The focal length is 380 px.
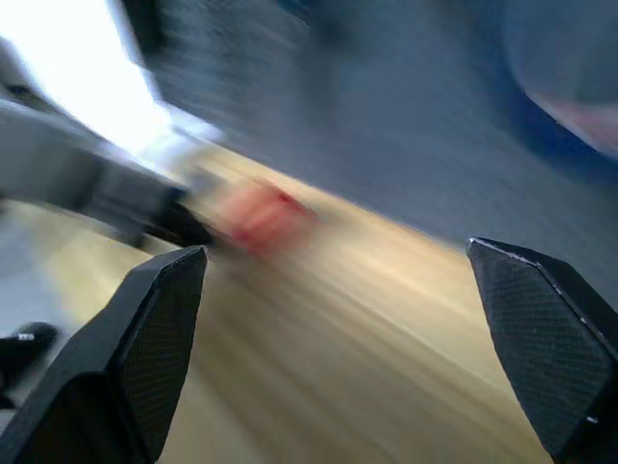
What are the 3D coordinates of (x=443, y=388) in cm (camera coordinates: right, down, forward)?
(9.3, 10.5, 25.3)

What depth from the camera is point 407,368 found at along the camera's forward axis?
10.60 inches

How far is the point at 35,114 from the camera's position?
0.26m

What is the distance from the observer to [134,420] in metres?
0.06

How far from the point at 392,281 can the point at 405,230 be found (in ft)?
0.19

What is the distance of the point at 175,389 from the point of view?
0.255 feet

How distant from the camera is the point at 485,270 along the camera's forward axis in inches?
3.75

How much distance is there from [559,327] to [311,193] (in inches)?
14.21

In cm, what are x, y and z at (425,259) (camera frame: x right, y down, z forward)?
(10.5, 2.4, 33.2)

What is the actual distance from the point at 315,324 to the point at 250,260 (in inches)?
4.07

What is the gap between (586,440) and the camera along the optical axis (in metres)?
0.06

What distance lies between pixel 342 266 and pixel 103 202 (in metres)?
0.21

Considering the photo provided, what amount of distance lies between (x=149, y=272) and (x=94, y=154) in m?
0.25

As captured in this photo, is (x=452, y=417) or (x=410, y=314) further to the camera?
(x=410, y=314)

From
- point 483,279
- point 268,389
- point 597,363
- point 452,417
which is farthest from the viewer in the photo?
point 268,389

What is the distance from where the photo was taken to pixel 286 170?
46.0 cm

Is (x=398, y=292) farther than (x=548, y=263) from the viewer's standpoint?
Yes

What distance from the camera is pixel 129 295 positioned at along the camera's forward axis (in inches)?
2.79

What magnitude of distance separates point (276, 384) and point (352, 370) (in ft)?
0.19

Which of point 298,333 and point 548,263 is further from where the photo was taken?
point 298,333

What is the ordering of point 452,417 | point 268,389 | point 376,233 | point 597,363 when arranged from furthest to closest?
point 376,233 → point 268,389 → point 452,417 → point 597,363

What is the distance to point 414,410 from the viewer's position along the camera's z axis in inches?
9.75

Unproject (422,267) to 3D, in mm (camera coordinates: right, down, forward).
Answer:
(101, 31, 327)
